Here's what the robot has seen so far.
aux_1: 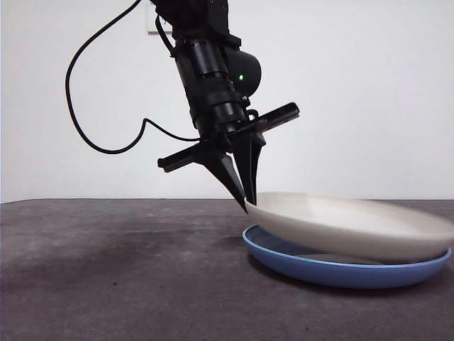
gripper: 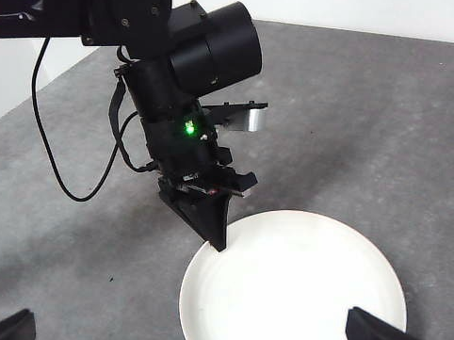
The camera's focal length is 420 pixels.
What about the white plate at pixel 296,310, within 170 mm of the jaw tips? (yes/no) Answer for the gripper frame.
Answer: no
